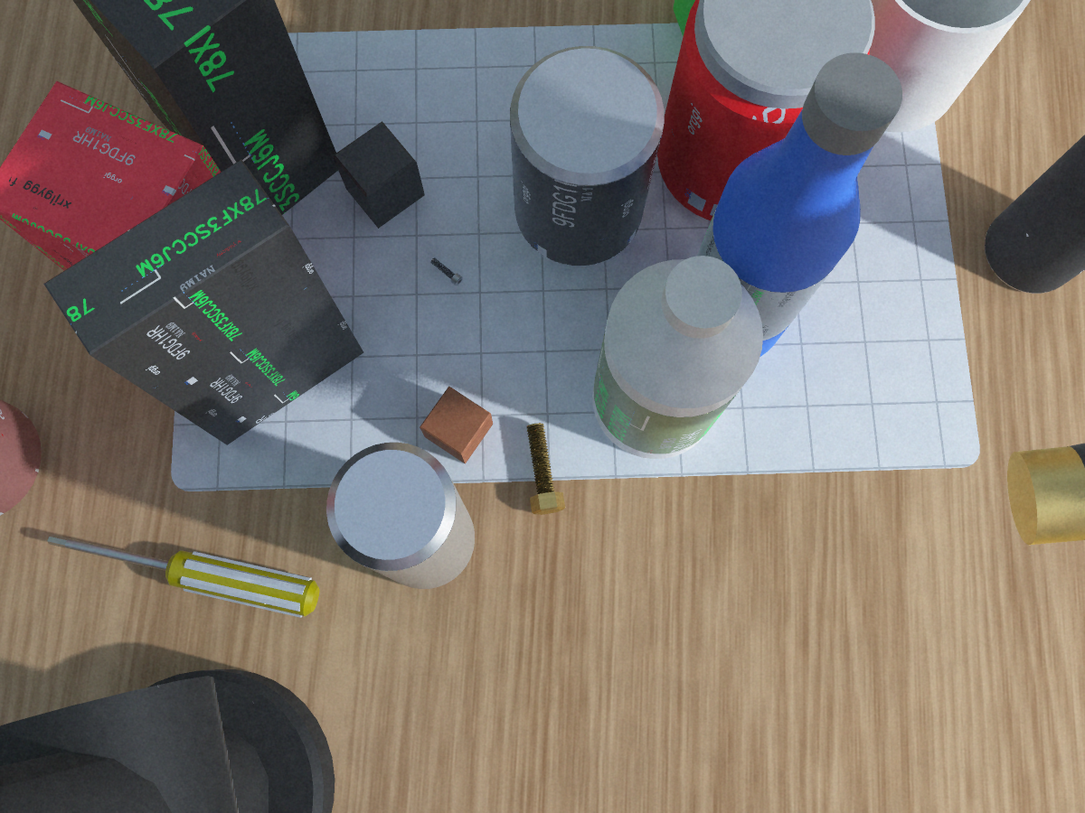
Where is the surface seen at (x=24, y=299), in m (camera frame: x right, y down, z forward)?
(-0.294, -0.061, 0.565)

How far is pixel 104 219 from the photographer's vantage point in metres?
0.437

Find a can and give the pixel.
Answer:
(400, 516)

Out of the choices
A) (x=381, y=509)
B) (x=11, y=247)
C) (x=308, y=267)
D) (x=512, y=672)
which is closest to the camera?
(x=381, y=509)

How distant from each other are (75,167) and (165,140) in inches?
1.62

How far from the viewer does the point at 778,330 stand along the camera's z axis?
0.508 meters

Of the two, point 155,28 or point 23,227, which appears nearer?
point 155,28

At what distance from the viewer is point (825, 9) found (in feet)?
1.486

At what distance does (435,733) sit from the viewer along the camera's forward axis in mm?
511

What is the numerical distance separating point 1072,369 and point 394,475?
0.391m

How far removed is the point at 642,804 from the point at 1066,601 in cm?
24.9

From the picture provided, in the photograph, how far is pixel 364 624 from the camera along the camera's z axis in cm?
52.3

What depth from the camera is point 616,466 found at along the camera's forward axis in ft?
1.784

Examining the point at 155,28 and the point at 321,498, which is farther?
the point at 321,498

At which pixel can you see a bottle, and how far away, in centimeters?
(674, 355), 41.1 centimeters

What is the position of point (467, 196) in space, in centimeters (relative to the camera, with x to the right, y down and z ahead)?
(-4.4, -12.3, 58.1)

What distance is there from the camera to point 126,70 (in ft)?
1.734

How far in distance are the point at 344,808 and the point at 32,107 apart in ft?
1.453

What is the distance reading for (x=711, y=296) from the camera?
0.388 m
